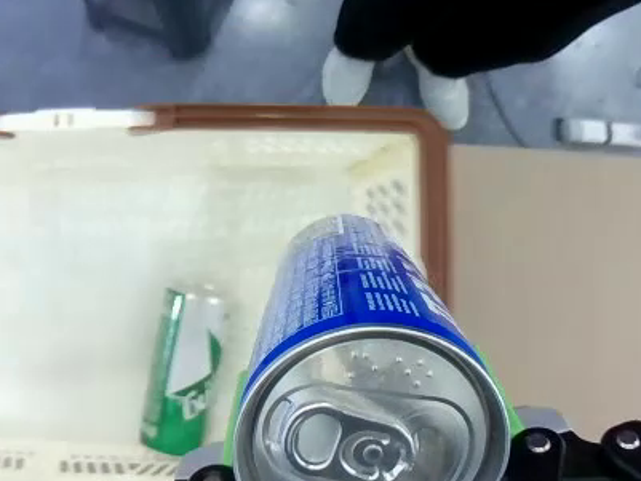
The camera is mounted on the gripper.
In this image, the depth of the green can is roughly 0.416m.
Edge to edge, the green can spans 0.048m.
